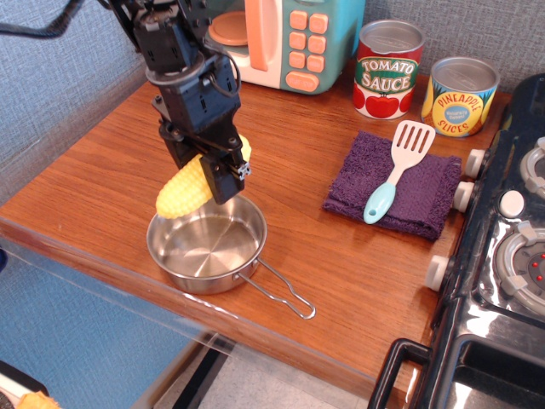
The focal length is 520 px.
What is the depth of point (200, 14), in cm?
33.4
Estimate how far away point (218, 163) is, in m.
0.364
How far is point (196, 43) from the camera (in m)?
0.332
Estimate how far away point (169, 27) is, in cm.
31.3
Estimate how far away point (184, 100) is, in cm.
34.4
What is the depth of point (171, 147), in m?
0.404
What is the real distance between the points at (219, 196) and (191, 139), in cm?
4.8
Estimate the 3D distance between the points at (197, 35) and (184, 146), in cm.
10.4
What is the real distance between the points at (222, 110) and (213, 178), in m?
0.049
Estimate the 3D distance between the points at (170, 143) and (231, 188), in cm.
5.8
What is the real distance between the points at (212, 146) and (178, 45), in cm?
7.4
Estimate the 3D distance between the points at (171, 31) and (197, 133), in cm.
7.3
